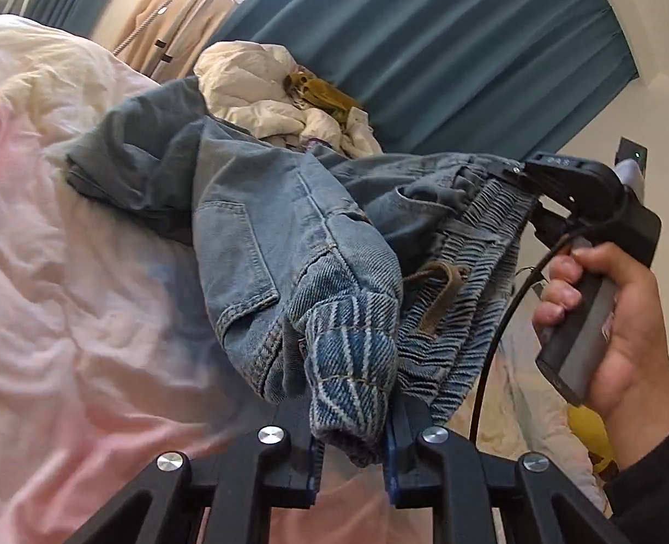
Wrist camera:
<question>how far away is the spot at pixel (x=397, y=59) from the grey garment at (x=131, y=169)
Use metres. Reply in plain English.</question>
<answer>The grey garment at (x=131, y=169) and the spot at pixel (x=397, y=59) are 1.41 meters apart.</answer>
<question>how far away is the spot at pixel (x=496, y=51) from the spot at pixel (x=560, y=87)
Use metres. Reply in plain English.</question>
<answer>The spot at pixel (x=560, y=87) and the spot at pixel (x=496, y=51) are 0.48 meters apart.</answer>
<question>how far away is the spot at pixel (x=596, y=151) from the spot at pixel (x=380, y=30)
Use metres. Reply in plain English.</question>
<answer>The spot at pixel (x=380, y=30) and the spot at pixel (x=596, y=151) are 1.35 meters apart.</answer>
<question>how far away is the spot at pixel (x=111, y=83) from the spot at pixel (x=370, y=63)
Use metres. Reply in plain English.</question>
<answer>The spot at pixel (x=370, y=63) and the spot at pixel (x=111, y=83) are 1.24 meters apart.</answer>
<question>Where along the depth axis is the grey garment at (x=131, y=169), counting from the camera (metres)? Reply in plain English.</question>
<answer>The range from the camera to the grey garment at (x=131, y=169) is 0.28 meters.</answer>
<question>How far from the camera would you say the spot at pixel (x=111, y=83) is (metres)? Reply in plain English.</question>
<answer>The z-distance from the camera to the spot at pixel (x=111, y=83) is 0.37 meters.</answer>
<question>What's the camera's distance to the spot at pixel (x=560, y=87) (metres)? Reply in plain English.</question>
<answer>Relative to the camera, the spot at pixel (x=560, y=87) sits at a depth of 1.35 meters.</answer>
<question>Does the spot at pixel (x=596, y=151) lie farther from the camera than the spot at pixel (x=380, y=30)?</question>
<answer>yes</answer>
